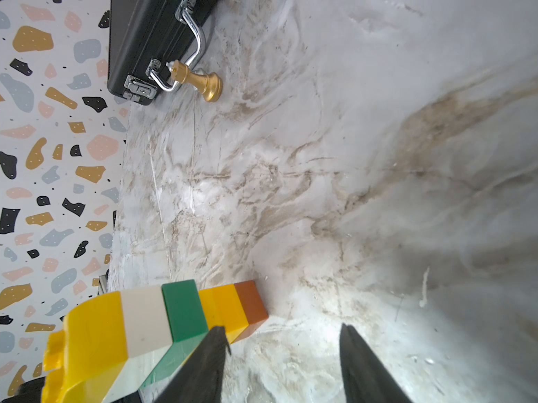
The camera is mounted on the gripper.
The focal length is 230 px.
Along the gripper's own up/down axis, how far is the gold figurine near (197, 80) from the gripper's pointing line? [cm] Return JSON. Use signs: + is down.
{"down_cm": -8.9}

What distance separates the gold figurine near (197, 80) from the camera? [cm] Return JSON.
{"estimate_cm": 23.7}

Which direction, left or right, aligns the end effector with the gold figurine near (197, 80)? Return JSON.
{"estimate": "left"}

